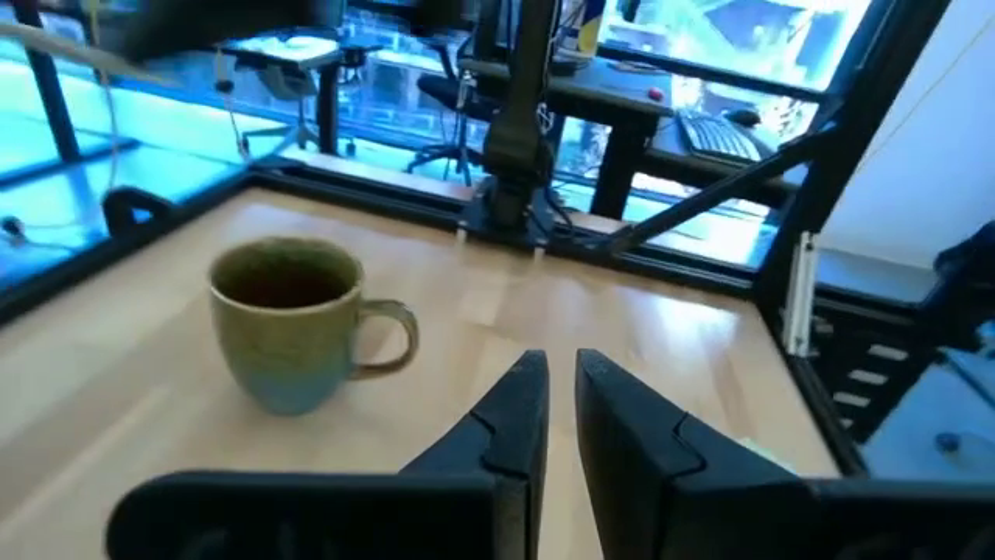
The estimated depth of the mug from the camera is 31.3 cm.
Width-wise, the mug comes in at 10.2 cm.
